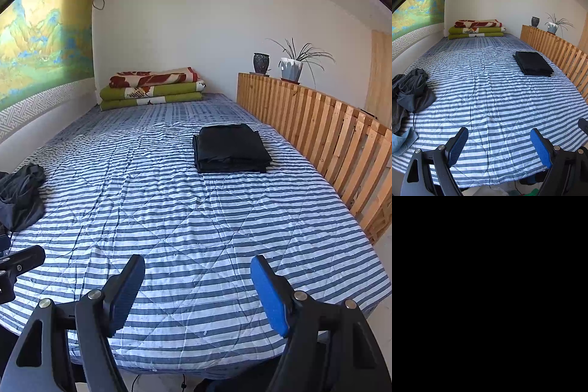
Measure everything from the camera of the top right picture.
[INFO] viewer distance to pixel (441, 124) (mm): 294
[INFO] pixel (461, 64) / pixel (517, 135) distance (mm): 525
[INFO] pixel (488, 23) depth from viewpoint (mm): 1073
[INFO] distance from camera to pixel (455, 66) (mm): 546
